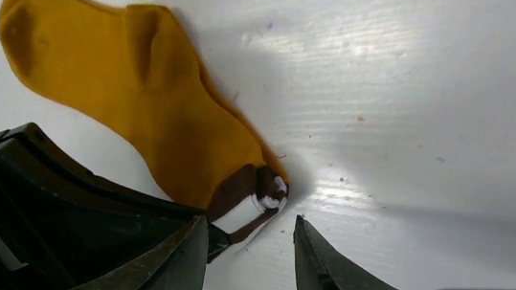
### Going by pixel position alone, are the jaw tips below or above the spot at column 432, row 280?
Above.

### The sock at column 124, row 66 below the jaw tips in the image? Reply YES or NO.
NO.

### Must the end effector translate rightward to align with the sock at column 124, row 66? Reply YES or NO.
NO.

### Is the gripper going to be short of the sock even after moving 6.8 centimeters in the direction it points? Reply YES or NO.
YES.

